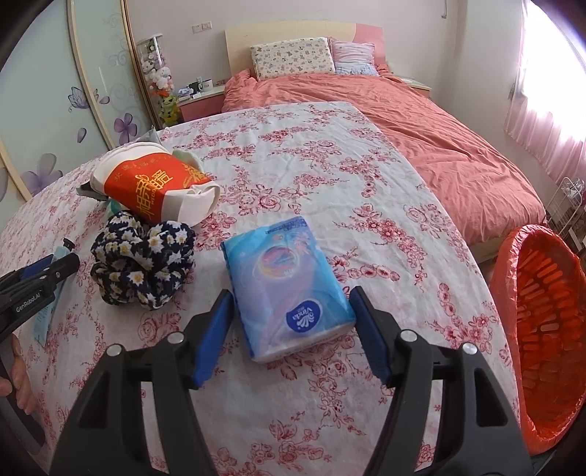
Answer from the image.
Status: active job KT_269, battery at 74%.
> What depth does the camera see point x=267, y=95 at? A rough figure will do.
1.17 m
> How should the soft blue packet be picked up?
Grip it gently by its sides so that it doesn't get crushed.
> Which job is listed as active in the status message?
The active job is KT_269.
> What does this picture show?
A gripper reaches over a table with a floral cloth holding a few small items, with a bed behind it and a plastic basket to the right.
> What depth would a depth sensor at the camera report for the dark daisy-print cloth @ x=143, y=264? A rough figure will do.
0.10 m
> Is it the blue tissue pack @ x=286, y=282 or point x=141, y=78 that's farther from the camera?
Point x=141, y=78
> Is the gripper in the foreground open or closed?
The gripper is open.
